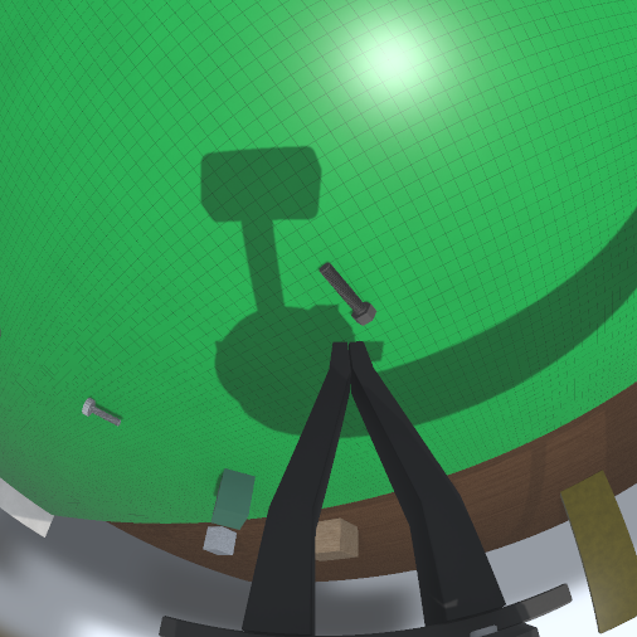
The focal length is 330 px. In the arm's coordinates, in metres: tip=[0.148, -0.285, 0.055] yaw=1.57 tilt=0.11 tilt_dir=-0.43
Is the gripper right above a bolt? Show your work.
Bolt: pixel (344, 288)
Where the gripper would land: (345, 296)
Offset right in the picture ≈ -0.001 m
Offset up in the picture ≈ 0.006 m
Picture right, in the arm's axes = (cos(yaw), sin(yaw)) = (cos(1.57), sin(1.57)) = (0.001, 1.000)
Picture up, in the arm's axes = (-sin(yaw), cos(yaw)) = (-1.000, 0.001)
Move = offset right × picture right + offset up × picture up = -0.001 × (0.001, 1.000) + 0.006 × (-1.000, 0.001) = (-0.006, -0.001) m
New position = tip + move = (0.148, -0.285) + (-0.006, -0.001) = (0.142, -0.286) m
Length of the move = √((-0.006)² + (-0.001)²) = 0.006 m
Lined up (within 0.02 m)? 0.006 < 0.02, so yes
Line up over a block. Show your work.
Block: pixel (233, 499)
Where the gripper would land: (345, 296)
Offset right in the picture ≈ -0.114 m
Offset up in the picture ≈ -0.234 m
Picture right, in the arm's axes = (cos(yaw), sin(yaw)) = (cos(1.57), sin(1.57)) = (0.001, 1.000)
Picture up, in the arm's axes = (-sin(yaw), cos(yaw)) = (-1.000, 0.001)
Move = offset right × picture right + offset up × picture up = -0.114 × (0.001, 1.000) + (-0.234) × (-1.000, 0.001) = (0.234, -0.114) m
New position = tip + move = (0.148, -0.285) + (0.234, -0.114) = (0.382, -0.399) m
Length of the move = √(0.234² + (-0.114)²) = 0.260 m
Lined up to begin with (within 0.02 m)? 0.260 ≥ 0.02, so no
